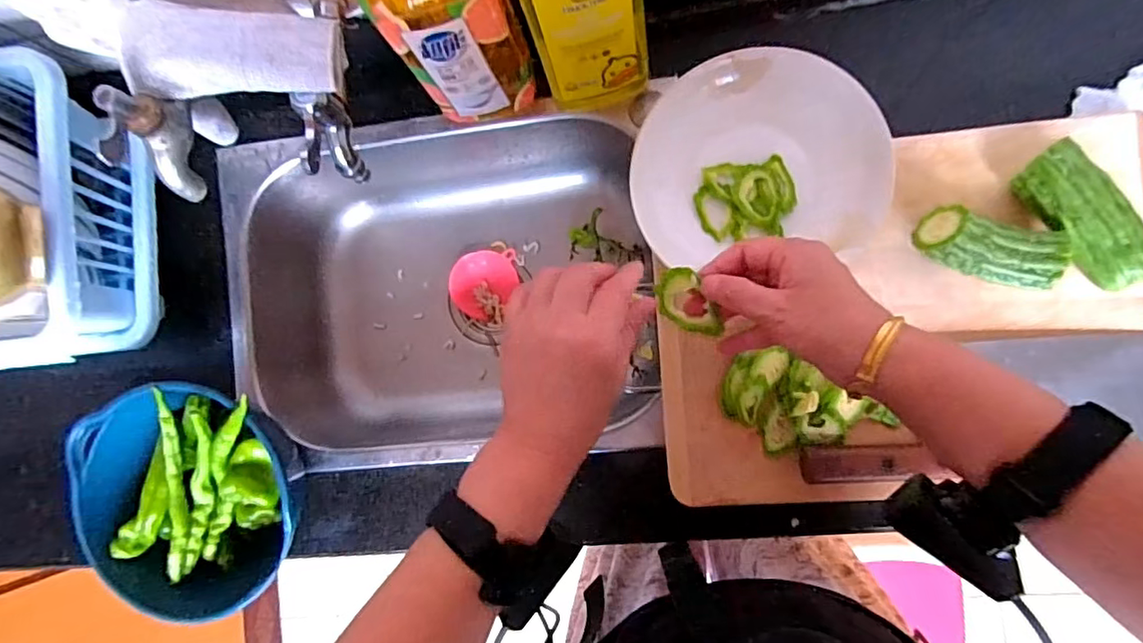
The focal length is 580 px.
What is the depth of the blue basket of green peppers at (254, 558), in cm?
54.3
